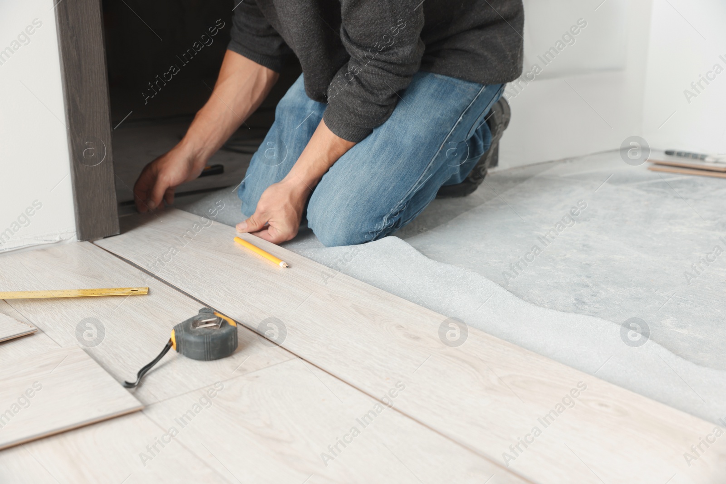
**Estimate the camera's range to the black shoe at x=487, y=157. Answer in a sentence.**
Its depth is about 6.4 feet.

